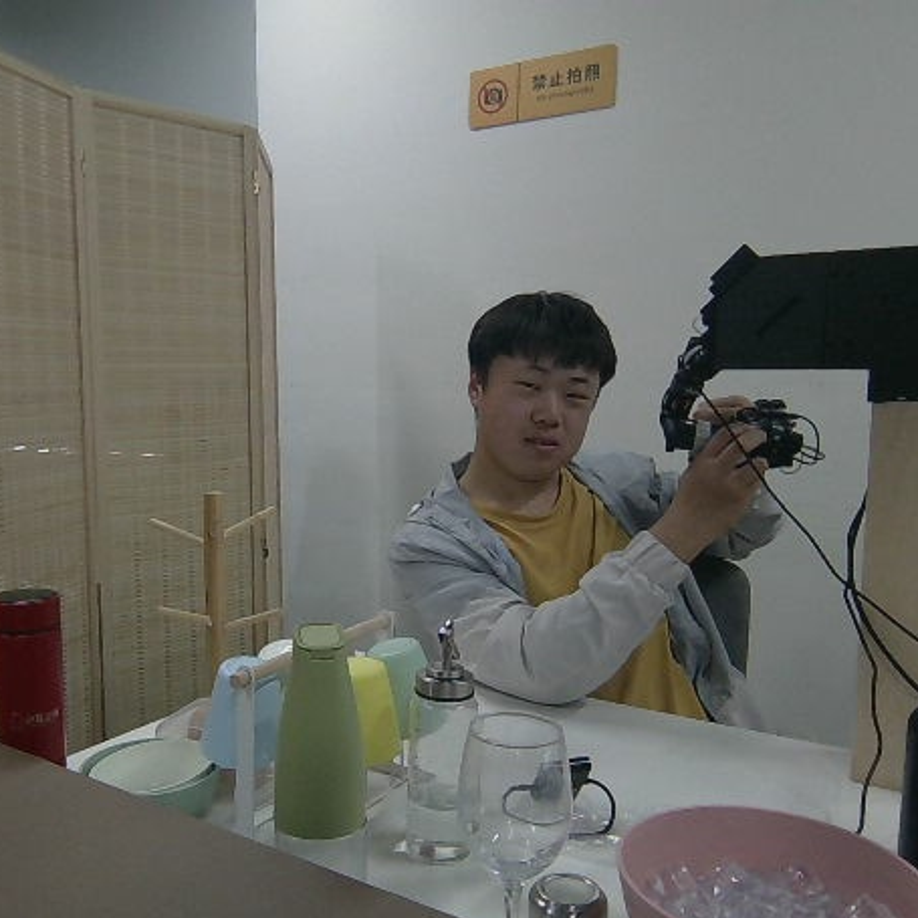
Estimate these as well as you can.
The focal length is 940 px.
Operator: I need the width of the wall sign.
Robot: 0.15 metres.
Operator: How far is the metal cup at pixel column 567, row 902 from the wall sign at pixel column 571, row 81?
Robot: 2.19 metres.
Operator: So how long's the wall sign?
Robot: 0.38 metres.
